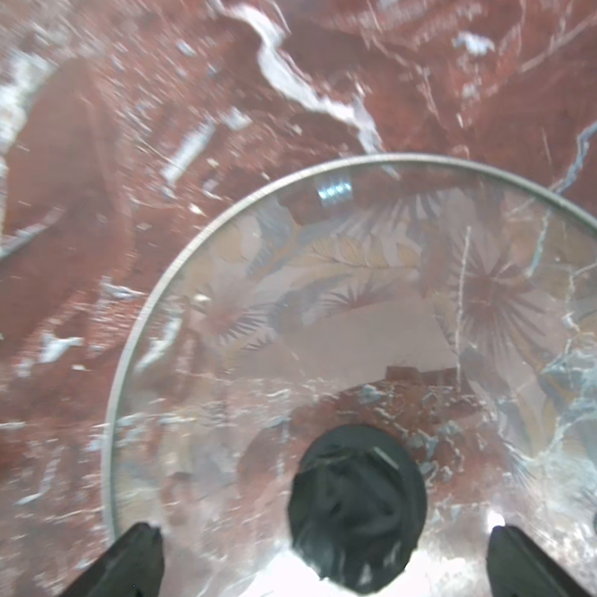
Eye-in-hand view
Please report the distance between the fingertips and the lid at pixel (x=402, y=293).
(A) 151 millimetres
(B) 97 millimetres
(B) 97 millimetres
